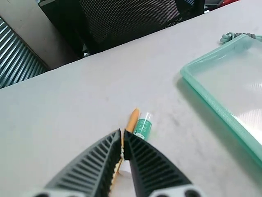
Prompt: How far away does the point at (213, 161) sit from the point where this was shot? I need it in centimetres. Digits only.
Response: 18

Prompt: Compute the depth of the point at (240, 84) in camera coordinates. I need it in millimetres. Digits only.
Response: 228

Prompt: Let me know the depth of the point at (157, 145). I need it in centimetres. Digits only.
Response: 21

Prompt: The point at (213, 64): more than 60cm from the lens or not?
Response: No.

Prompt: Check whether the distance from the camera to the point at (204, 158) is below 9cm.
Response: No.

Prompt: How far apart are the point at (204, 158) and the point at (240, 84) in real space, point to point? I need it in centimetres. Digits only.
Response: 11

